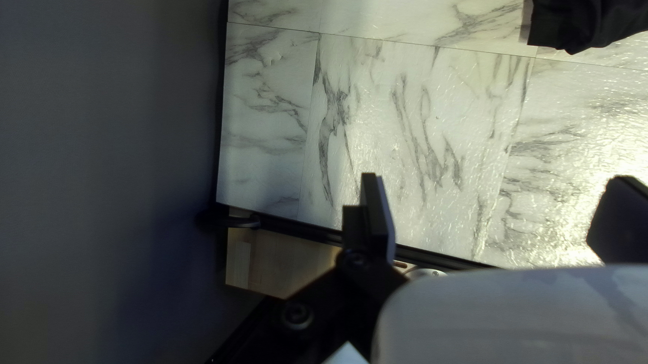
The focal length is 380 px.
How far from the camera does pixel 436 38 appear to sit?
534 millimetres

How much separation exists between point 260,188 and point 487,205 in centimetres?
37.2

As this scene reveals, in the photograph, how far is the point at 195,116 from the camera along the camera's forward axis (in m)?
0.615

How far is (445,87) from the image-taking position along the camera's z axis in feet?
1.787

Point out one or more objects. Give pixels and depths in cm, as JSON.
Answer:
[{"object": "t-shirt", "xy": [585, 24], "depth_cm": 45.3}]

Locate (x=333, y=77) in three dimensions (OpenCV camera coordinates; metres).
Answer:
(0.016, -0.162, 0.586)

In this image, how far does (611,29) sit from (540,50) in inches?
3.22

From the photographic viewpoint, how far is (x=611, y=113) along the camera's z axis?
49.4cm

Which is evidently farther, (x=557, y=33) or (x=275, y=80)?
(x=275, y=80)

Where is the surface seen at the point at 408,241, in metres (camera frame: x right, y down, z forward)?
(0.138, 0.097, 0.610)

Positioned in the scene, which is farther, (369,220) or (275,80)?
(275,80)

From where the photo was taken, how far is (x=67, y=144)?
435mm

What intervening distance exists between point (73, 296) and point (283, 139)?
36.6 cm

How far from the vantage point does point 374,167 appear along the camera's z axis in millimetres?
599

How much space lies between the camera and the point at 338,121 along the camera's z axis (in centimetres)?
59.9

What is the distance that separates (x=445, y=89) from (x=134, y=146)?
44.4 centimetres

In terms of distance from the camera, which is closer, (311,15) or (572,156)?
(572,156)

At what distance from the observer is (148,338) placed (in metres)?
0.628
